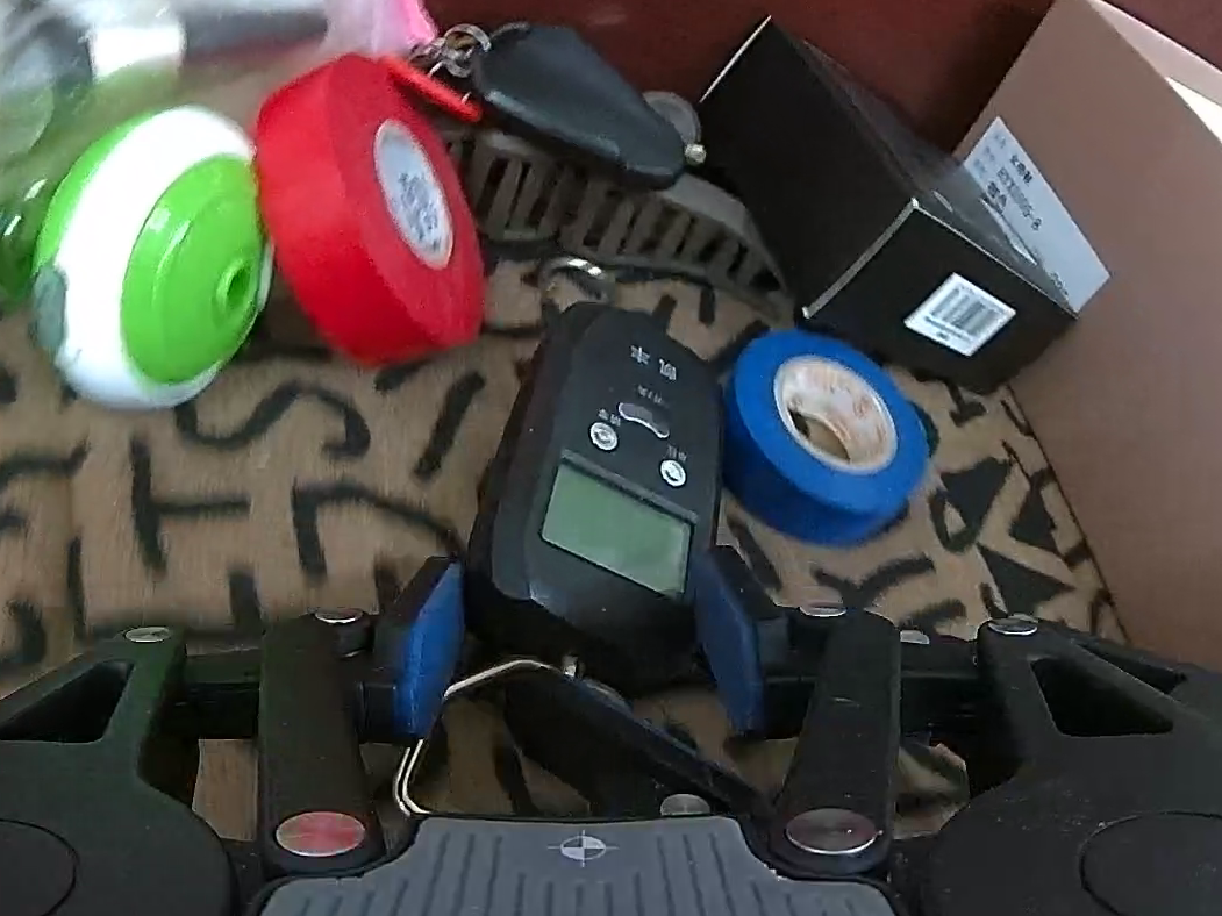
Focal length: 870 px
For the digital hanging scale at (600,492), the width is 4.5 centimeters.
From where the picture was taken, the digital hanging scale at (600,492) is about 15.9 centimeters away.
